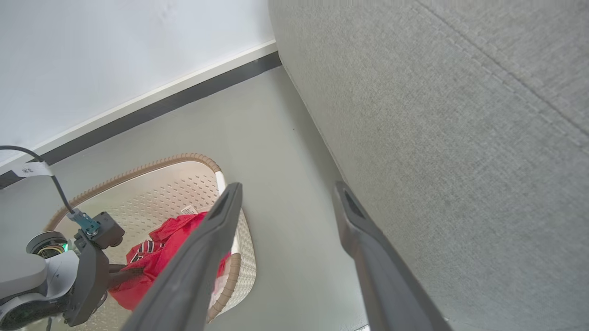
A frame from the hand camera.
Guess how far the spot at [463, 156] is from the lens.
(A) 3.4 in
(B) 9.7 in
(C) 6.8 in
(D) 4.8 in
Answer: D
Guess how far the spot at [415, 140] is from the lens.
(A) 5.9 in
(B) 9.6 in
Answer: A
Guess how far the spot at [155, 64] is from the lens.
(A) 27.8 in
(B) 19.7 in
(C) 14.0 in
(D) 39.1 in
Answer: B
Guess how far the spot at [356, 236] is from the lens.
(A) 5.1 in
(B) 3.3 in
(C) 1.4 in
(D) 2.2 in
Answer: B
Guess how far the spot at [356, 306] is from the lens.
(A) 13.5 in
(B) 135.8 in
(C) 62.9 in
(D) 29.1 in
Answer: A
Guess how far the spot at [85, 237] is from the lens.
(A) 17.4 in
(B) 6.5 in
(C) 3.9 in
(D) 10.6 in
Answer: D
